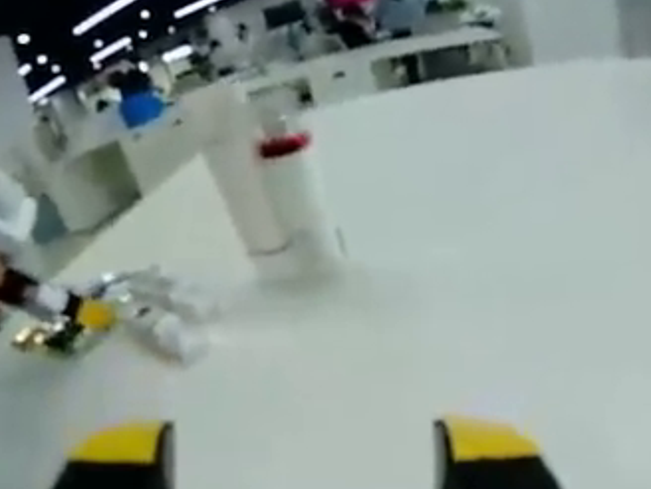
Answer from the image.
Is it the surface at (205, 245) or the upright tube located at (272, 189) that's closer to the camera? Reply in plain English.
Of the upright tube located at (272, 189) and the surface at (205, 245), the one nearer the lens is the upright tube located at (272, 189).
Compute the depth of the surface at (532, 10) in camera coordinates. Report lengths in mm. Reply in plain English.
The surface at (532, 10) appears at a camera distance of 2061 mm.
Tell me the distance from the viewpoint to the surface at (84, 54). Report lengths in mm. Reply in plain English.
From where the picture was taken, the surface at (84, 54) is about 4619 mm away.
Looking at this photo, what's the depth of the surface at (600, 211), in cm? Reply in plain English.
The surface at (600, 211) sits 32.4 cm from the camera.
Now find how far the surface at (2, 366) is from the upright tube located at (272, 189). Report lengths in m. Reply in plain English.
From the upright tube located at (272, 189) to the surface at (2, 366) it is 0.403 m.
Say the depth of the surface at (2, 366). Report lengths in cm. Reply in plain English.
The distance from the camera to the surface at (2, 366) is 37.7 cm.
